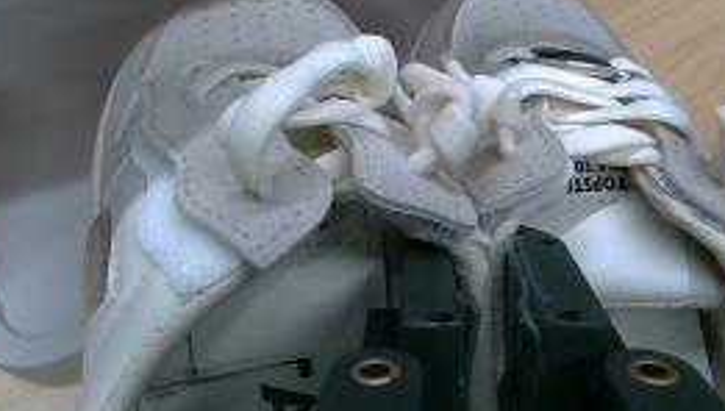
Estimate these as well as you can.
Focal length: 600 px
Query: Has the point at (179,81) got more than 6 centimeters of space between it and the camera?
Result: Yep.
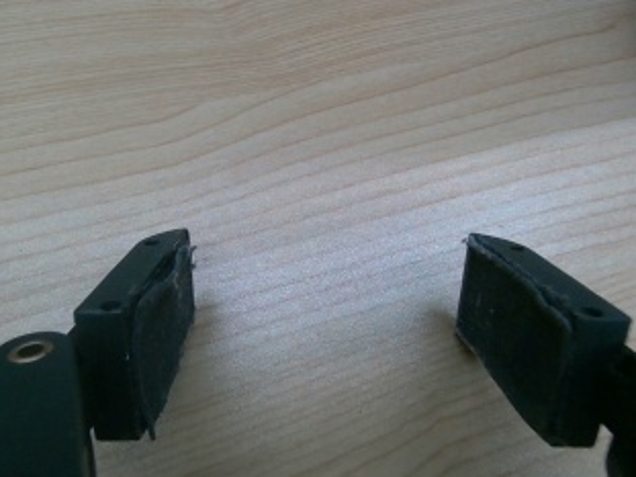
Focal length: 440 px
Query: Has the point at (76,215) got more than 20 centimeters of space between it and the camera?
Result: Nope.
